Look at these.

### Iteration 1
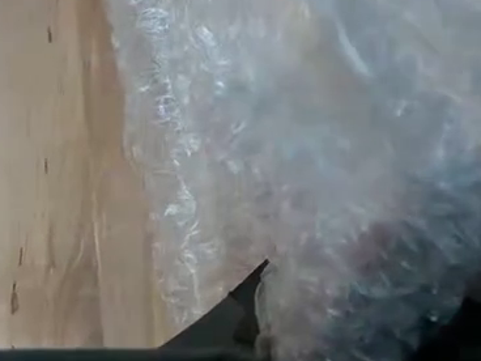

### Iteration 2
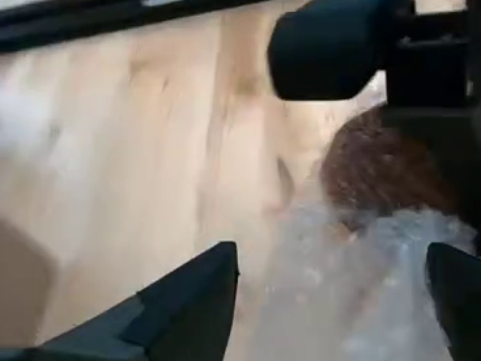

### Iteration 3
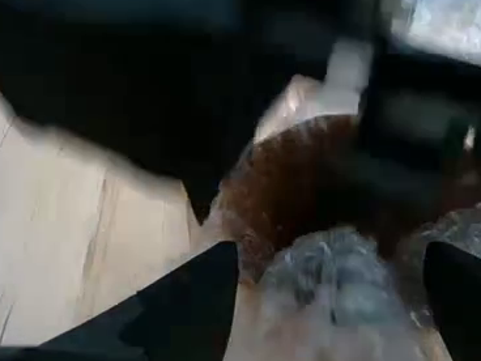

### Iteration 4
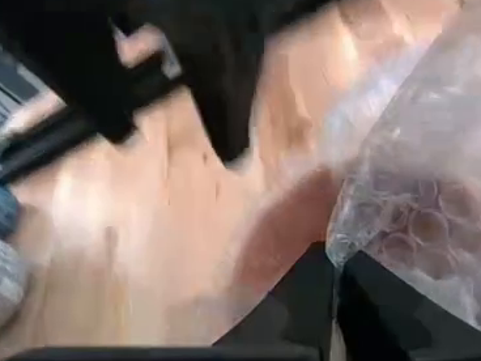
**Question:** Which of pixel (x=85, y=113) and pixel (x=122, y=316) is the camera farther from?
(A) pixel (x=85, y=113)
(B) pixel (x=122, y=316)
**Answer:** (B) pixel (x=122, y=316)

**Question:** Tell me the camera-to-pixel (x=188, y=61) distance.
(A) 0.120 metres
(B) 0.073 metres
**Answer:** (A) 0.120 metres

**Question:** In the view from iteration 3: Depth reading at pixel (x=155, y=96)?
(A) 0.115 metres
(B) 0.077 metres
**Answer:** (B) 0.077 metres

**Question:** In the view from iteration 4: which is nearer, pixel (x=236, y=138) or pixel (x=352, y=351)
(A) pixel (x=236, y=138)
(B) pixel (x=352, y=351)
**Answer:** (B) pixel (x=352, y=351)

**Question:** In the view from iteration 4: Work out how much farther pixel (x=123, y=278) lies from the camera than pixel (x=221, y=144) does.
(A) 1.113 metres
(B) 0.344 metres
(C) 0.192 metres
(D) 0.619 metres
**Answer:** (C) 0.192 metres

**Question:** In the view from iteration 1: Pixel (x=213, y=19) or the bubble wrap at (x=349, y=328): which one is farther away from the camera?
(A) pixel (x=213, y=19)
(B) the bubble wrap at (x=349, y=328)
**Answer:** (A) pixel (x=213, y=19)

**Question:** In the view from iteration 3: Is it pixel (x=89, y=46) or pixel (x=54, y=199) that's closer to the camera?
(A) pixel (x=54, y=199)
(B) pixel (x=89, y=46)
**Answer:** (B) pixel (x=89, y=46)

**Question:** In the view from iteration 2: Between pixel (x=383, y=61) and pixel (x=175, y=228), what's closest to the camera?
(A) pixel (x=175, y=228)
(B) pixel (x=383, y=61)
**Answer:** (B) pixel (x=383, y=61)

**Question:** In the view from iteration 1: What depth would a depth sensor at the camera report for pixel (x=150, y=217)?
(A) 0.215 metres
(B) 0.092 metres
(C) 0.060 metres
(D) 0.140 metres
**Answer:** (D) 0.140 metres

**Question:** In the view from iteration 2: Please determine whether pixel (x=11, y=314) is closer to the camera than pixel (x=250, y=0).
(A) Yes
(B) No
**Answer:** (A) Yes

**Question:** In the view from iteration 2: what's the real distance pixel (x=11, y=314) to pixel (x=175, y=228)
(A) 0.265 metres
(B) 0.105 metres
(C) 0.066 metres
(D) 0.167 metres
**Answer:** (B) 0.105 metres

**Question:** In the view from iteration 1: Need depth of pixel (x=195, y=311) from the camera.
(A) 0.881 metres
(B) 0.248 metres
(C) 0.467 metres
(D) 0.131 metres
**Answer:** (D) 0.131 metres

